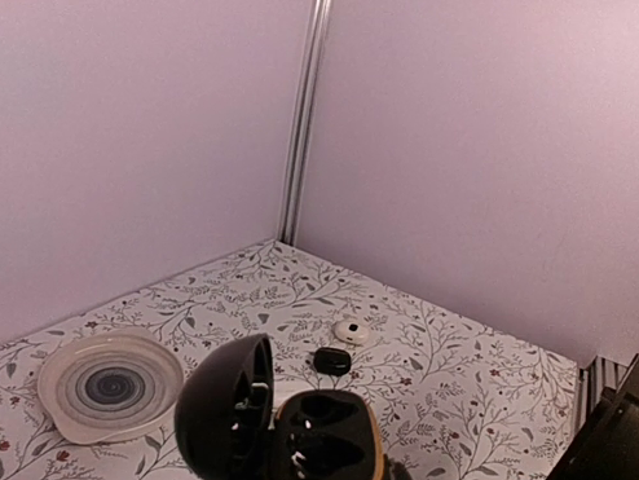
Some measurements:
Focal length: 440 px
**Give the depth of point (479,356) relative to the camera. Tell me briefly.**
Point (479,356) appears at a camera distance of 684 mm.

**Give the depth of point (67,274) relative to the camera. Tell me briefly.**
Point (67,274) appears at a camera distance of 581 mm.

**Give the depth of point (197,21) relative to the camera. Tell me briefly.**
Point (197,21) appears at a camera distance of 633 mm.

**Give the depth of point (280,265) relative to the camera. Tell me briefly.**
Point (280,265) appears at a camera distance of 886 mm.

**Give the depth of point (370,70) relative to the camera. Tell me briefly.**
Point (370,70) appears at a camera distance of 848 mm.

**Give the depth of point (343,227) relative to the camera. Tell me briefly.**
Point (343,227) appears at a camera distance of 967 mm.

